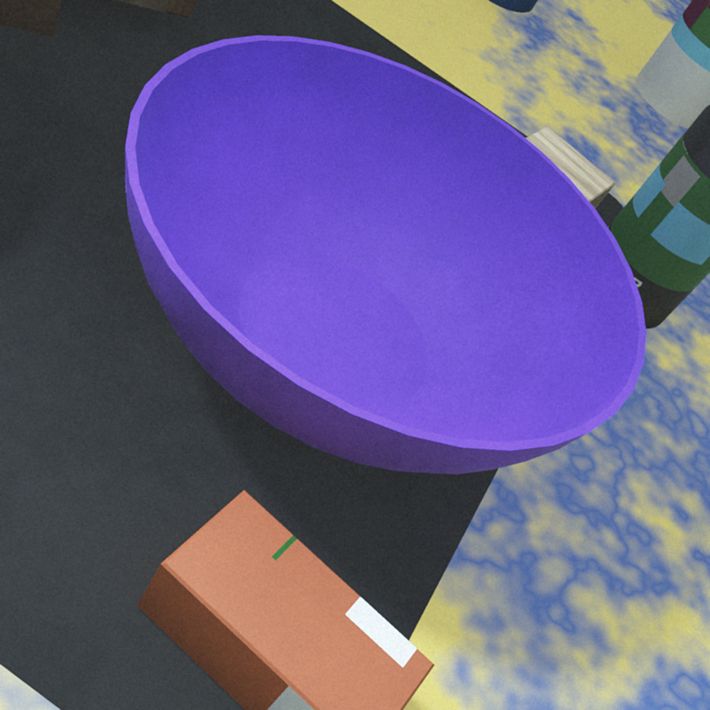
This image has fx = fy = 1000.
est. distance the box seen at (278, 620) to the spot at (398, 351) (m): 0.151
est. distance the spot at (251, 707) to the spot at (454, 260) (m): 0.217
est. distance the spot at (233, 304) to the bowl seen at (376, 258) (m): 0.078
